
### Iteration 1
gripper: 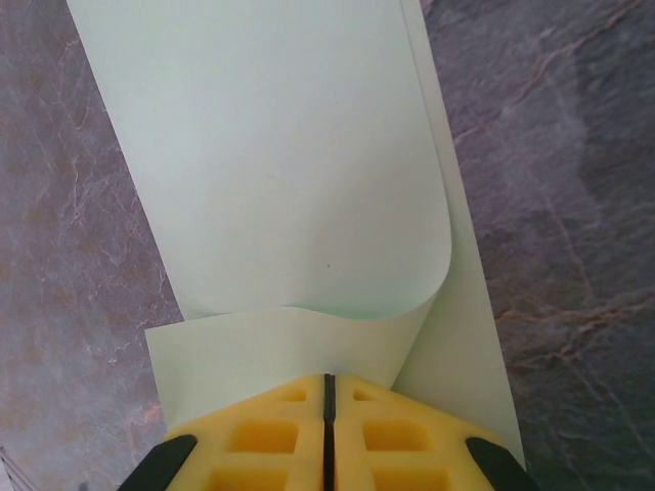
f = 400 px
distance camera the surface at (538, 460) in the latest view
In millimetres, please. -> 68 millimetres

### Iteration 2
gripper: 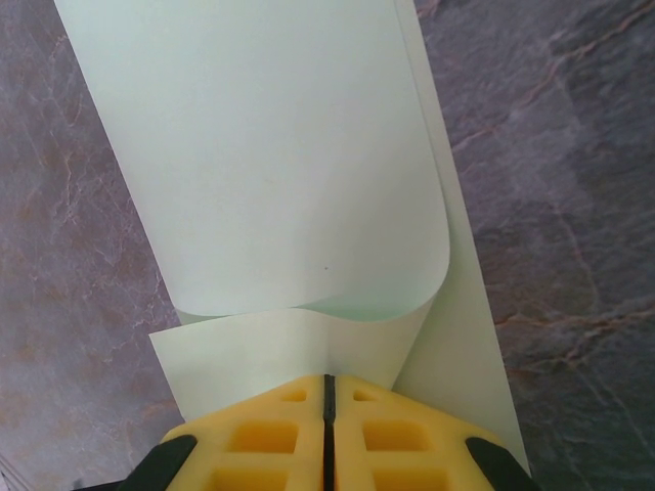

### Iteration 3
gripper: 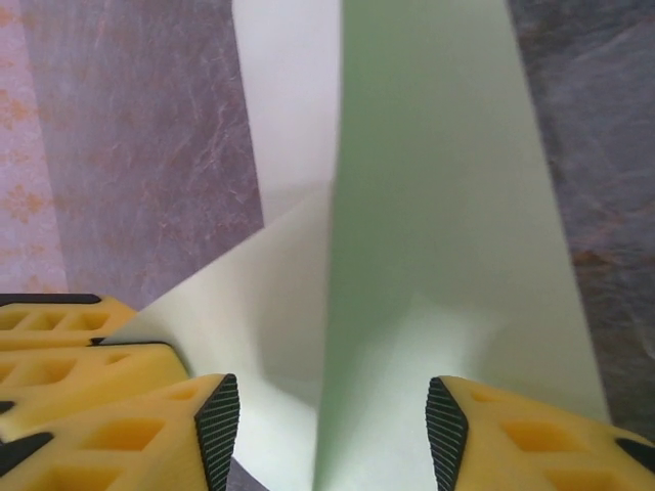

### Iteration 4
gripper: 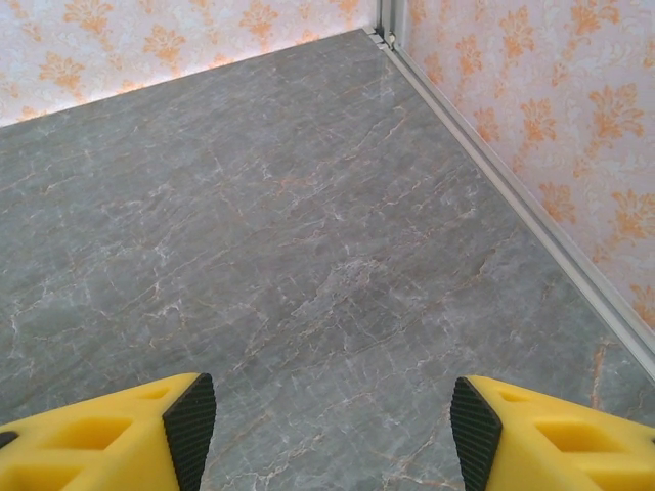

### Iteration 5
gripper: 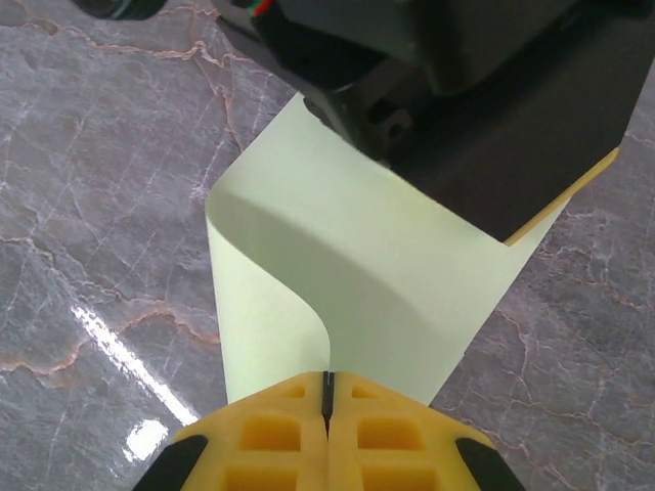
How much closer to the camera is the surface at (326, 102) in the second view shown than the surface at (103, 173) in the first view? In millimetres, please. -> 64 millimetres

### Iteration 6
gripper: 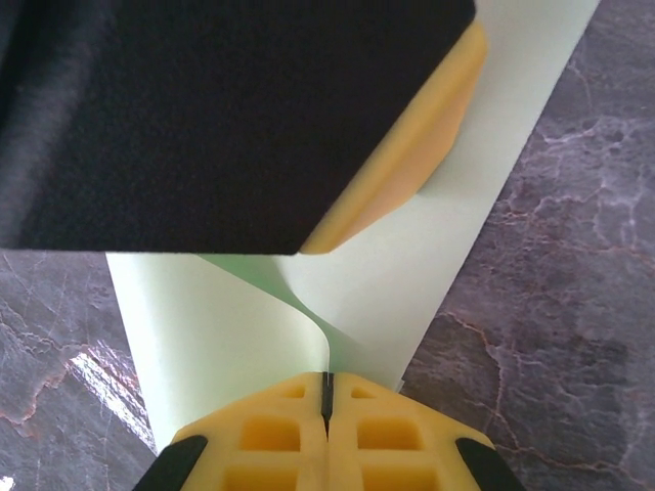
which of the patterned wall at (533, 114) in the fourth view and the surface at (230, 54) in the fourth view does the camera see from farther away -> The surface at (230, 54) in the fourth view
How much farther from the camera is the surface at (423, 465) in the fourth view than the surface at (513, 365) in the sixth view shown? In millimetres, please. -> 212 millimetres
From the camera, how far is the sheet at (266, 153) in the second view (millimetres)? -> 86 millimetres
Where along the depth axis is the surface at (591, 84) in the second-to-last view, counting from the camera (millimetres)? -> 74 millimetres
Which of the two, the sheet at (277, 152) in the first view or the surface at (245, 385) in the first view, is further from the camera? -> The surface at (245, 385) in the first view
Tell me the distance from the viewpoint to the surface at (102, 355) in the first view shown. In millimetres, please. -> 190 millimetres
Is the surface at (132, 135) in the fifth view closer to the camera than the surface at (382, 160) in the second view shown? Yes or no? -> No
